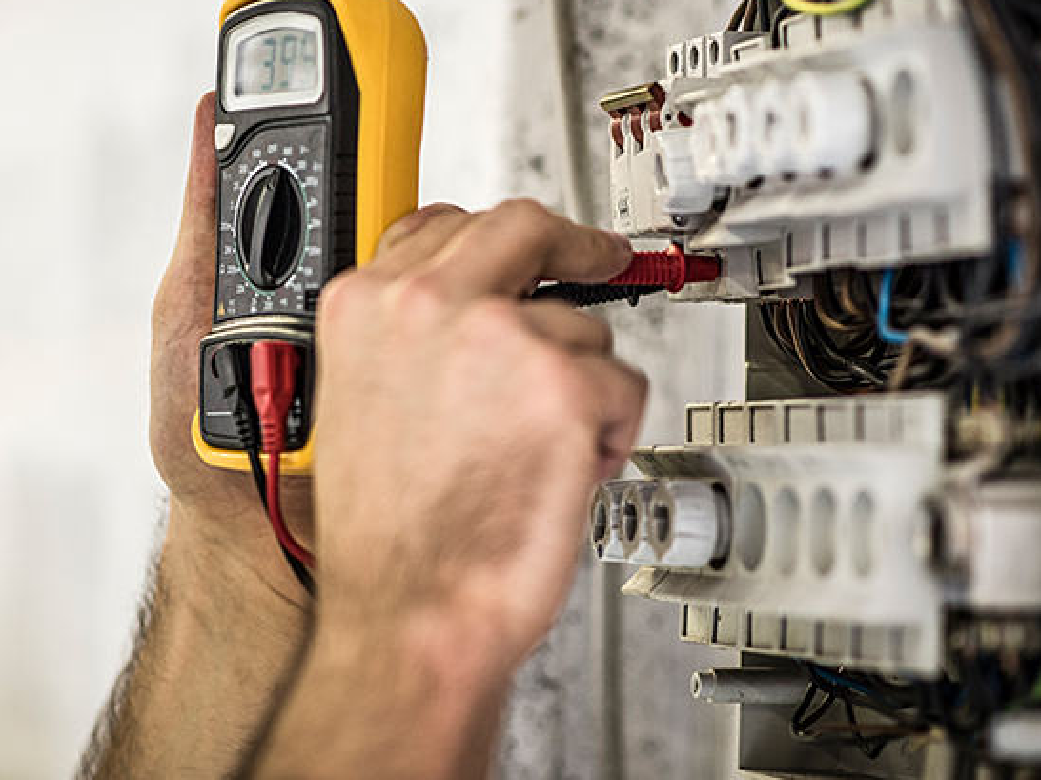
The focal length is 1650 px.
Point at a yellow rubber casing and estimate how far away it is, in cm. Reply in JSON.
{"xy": [378, 128], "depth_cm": 46.1}
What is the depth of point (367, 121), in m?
0.46
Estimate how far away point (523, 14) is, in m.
0.64
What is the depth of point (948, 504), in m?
0.35
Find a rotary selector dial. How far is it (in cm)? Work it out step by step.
Location: (271, 225)
Edge pixels: (265, 290), (275, 164)
Size in the image = sqrt((275 - 265)^2 + (290 - 164)^2) = 126 px
True size: about 3.6 cm
Distance = focal length * true size / size in the image = 1650 * 3.6 / 126 = 47.1 cm
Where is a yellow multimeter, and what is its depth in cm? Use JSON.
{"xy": [302, 178], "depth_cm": 46.0}
